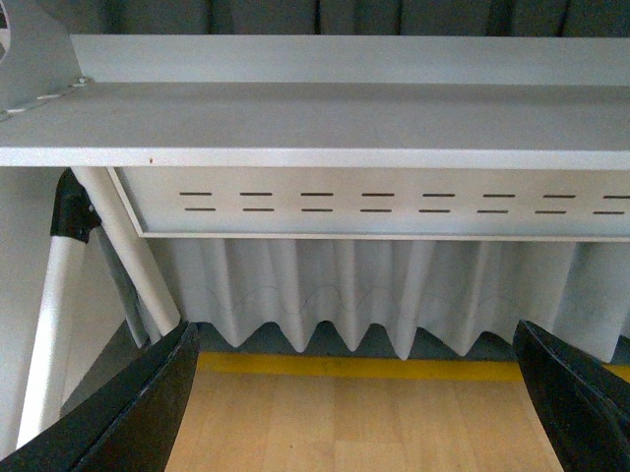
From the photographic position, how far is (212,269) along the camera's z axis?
702 millimetres

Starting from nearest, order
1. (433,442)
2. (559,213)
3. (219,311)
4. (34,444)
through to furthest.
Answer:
(34,444), (559,213), (433,442), (219,311)

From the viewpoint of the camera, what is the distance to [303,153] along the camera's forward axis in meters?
0.361

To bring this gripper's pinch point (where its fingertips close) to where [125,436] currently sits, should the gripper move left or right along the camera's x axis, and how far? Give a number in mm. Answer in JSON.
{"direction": "left", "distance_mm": 42}

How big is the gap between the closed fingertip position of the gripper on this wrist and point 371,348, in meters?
0.772

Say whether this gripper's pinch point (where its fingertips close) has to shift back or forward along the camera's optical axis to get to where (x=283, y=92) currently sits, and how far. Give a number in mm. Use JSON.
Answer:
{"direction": "forward", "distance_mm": 394}

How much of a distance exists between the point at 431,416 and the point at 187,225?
55.1 cm

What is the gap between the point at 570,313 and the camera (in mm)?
713

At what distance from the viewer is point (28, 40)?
1.354 feet

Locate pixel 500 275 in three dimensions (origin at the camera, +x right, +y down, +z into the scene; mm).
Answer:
(341, 63, 718)

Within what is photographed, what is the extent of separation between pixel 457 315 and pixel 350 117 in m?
0.476

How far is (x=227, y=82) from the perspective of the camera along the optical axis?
528 mm

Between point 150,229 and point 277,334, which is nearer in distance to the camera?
point 150,229

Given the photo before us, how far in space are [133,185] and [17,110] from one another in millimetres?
143

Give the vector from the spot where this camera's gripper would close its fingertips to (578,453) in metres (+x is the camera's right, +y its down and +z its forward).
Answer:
(0.044, 0.021, -0.024)

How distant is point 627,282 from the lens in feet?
2.041

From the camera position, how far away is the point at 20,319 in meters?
0.508

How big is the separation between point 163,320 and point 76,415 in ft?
2.168

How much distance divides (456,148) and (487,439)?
56.1 cm

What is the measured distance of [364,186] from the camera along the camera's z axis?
52.6 centimetres

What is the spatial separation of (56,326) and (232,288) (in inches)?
12.09

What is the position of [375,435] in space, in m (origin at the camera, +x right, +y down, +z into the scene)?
(0.107, 0.341, 0.688)

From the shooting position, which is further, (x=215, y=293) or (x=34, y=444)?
(x=215, y=293)

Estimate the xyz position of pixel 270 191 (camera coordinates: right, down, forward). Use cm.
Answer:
(-6.0, -6.8, 53.0)

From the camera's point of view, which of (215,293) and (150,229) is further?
(215,293)

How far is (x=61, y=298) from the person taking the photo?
50.0 centimetres

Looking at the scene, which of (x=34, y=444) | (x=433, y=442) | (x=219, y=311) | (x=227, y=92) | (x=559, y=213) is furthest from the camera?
(x=219, y=311)
